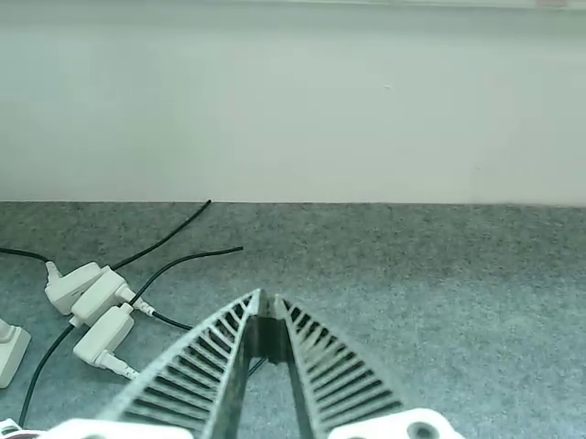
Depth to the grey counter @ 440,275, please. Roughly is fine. 426 mm
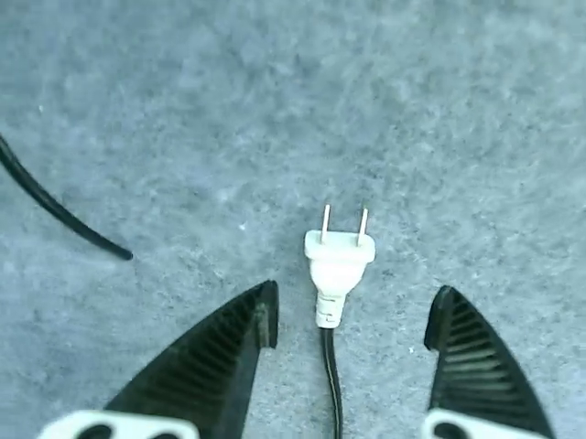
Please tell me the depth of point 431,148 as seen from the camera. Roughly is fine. 138 mm
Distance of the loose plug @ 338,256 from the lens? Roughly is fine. 142 mm
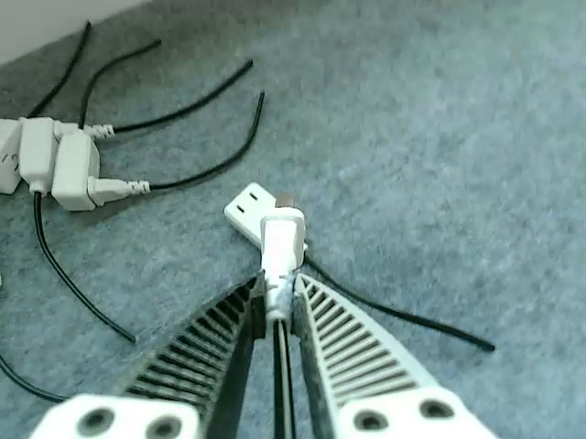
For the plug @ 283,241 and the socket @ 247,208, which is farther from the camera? The socket
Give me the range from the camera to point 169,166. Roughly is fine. 308 mm
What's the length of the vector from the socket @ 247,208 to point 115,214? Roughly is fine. 99 mm
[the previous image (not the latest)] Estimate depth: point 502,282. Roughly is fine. 159 mm
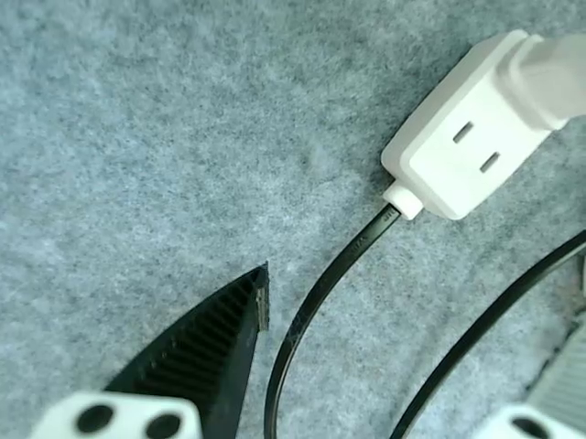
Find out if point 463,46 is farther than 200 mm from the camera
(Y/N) N
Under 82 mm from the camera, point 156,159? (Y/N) N
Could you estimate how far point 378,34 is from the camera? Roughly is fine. 123 mm
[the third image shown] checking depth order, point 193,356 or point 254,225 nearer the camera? Point 193,356
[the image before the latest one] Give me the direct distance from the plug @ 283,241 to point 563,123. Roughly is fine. 272 mm
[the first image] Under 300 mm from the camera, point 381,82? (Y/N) N
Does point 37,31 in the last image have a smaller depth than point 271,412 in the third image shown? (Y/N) Y
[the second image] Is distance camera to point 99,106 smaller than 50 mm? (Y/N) N
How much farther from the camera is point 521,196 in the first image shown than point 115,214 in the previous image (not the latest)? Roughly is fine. 182 mm
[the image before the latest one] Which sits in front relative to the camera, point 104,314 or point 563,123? Point 104,314
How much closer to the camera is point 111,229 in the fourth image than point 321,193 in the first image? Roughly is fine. 347 mm
